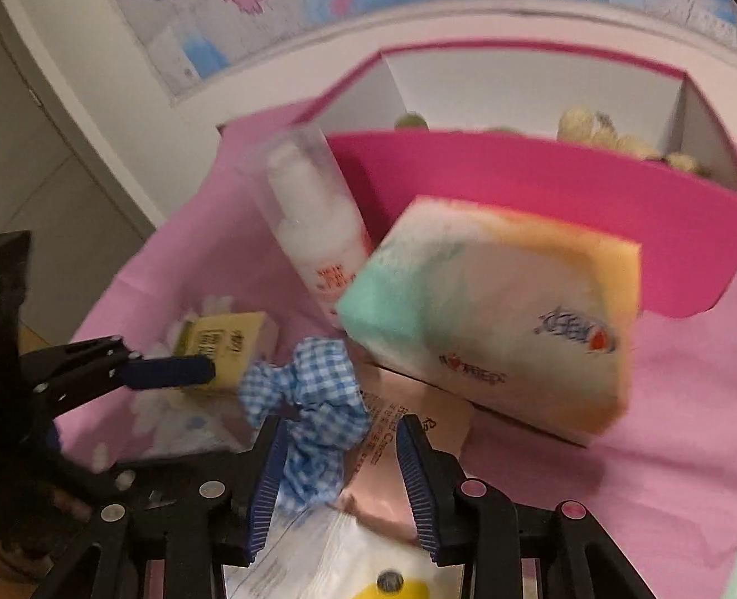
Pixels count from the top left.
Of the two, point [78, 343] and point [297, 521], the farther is point [78, 343].
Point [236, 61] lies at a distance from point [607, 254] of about 0.553 m.
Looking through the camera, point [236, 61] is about 0.417 m away.
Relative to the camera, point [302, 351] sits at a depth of 0.153 m.
